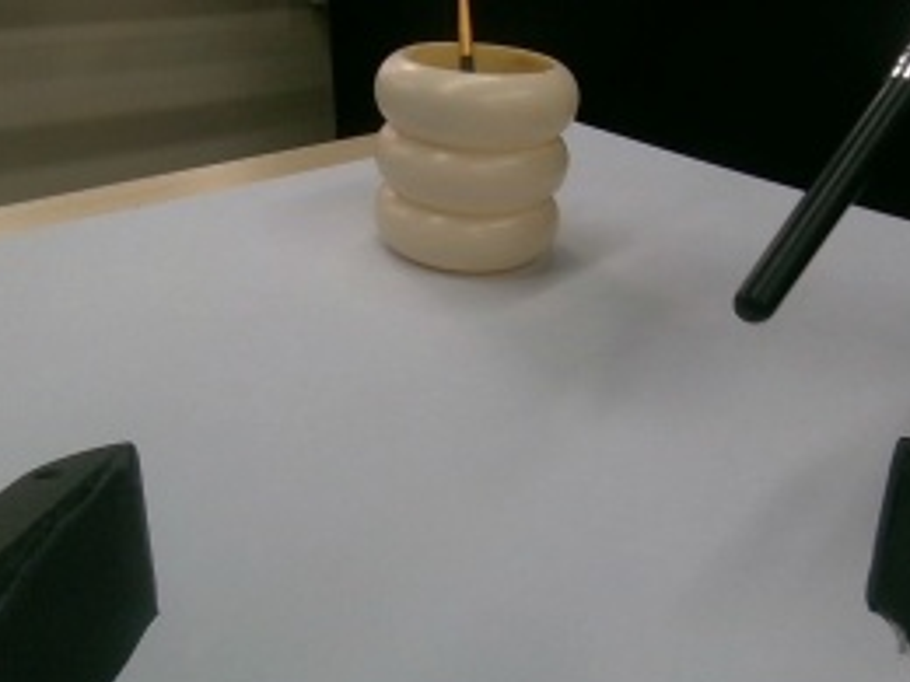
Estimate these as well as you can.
**Question:** How wide do my fingers need to spread to hold the holder at (474, 159)?
a: 3.9 in b: 1.9 in
**Answer:** a: 3.9 in

**Question:** the holder at (474, 159) or the handle at (841, 173) nearer to camera
a: the handle b: the holder
**Answer:** a: the handle

